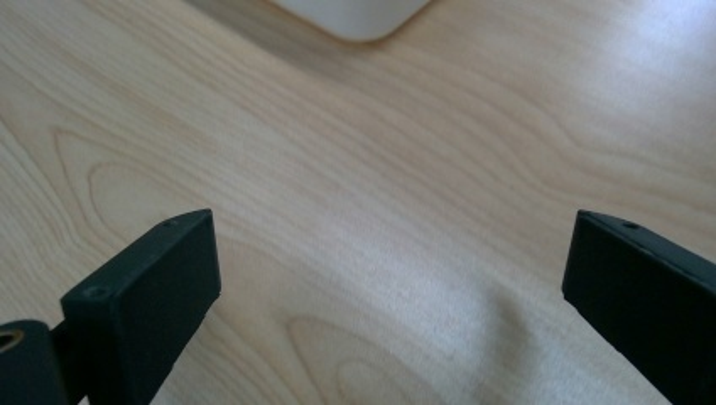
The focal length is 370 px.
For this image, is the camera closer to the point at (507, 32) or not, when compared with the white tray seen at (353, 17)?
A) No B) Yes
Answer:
A
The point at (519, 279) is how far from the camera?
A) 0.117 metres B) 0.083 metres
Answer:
A
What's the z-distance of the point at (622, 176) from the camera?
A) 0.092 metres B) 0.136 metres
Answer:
B
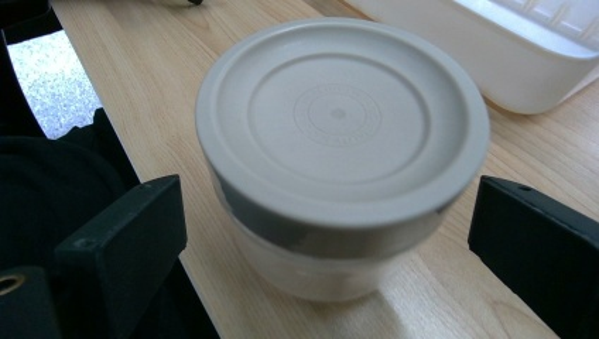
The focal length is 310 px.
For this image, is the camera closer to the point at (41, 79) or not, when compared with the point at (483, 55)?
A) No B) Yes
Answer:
A
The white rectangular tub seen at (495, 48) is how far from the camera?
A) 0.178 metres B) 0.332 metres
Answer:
A
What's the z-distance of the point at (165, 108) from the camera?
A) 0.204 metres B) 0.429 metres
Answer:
A
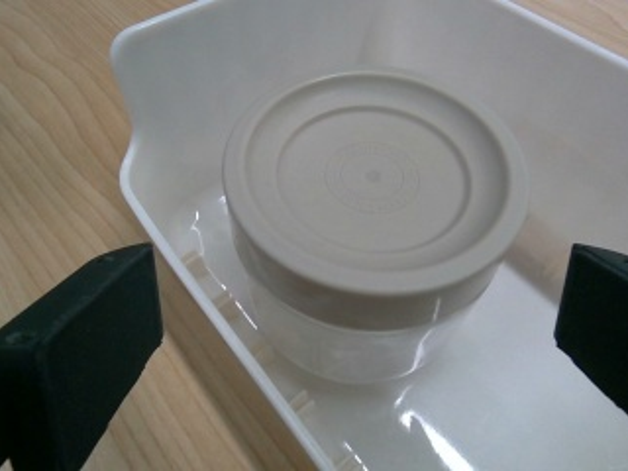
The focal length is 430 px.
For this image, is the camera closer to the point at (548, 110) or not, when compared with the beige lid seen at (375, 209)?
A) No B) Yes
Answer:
A
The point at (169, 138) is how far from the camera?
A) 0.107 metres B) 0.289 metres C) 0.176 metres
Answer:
C
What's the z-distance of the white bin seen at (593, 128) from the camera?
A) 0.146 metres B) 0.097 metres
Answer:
A
